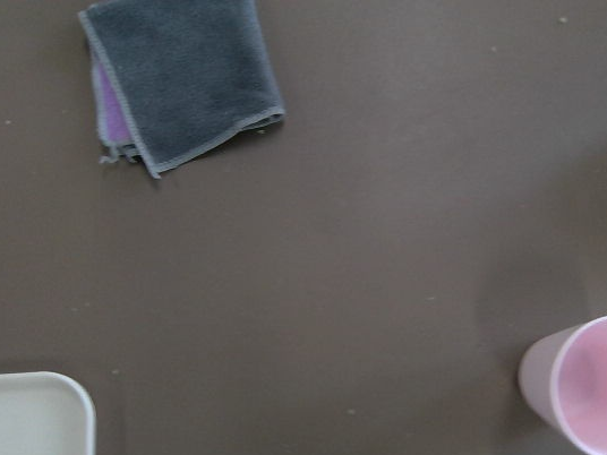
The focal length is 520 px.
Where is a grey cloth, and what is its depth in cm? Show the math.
Pixel: (187, 67)
Edges: (115, 94), (264, 45)
Apparent span = √((264 − 115)² + (94 − 45)²) = 157 px
Actual span ≈ 11.3 cm
Distance = focal length × actual span / apparent span = 520 × 11.3 / 157 = 37.4 cm
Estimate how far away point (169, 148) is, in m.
0.371
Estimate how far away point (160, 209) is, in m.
0.373
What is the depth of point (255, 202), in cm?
37.3
